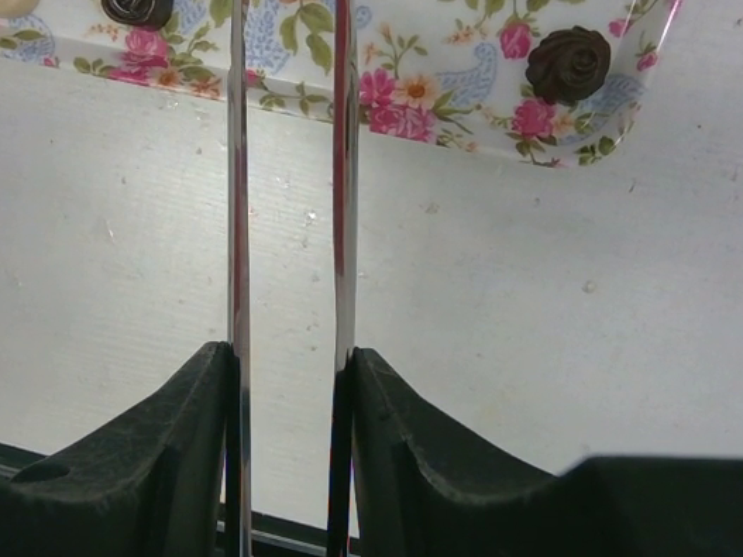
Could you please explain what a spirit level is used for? A spirit level is used to check whether a surface is perfectly horizontal or vertical.
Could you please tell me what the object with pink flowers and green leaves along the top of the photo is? A floral tray
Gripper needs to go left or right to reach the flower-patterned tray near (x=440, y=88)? right
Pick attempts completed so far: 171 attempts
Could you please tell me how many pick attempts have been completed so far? 171 attempts
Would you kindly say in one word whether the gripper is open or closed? Open
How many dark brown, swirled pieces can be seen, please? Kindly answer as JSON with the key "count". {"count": 2}
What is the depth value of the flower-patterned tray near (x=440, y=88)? 24.6 centimeters
